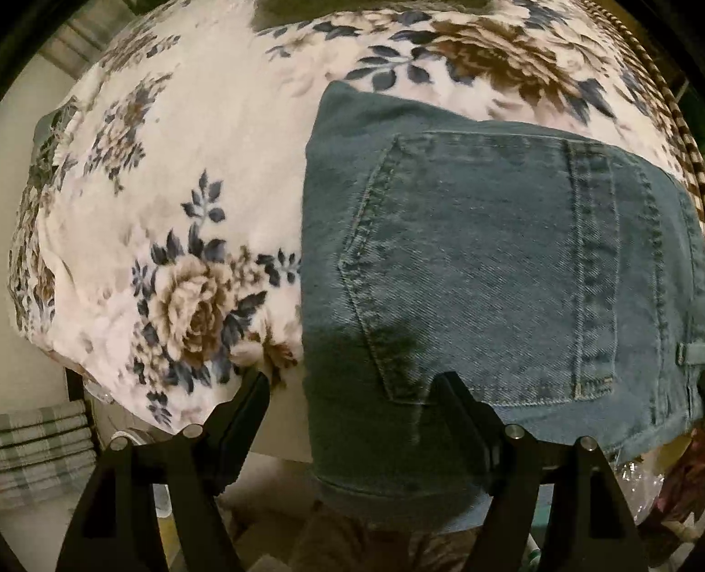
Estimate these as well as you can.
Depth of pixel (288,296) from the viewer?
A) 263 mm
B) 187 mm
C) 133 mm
B
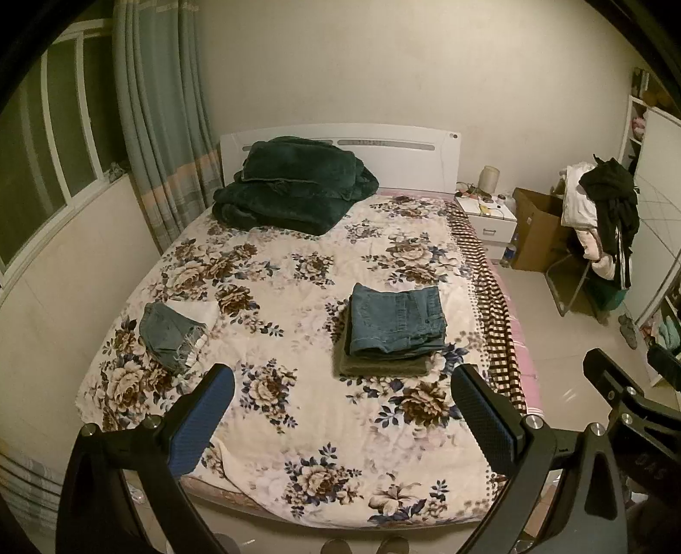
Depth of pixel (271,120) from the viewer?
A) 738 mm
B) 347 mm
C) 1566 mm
C
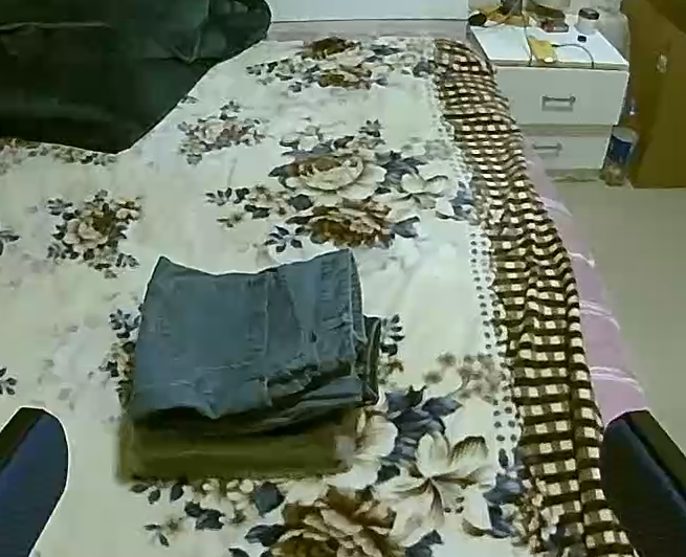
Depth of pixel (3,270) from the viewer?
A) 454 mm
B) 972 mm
B
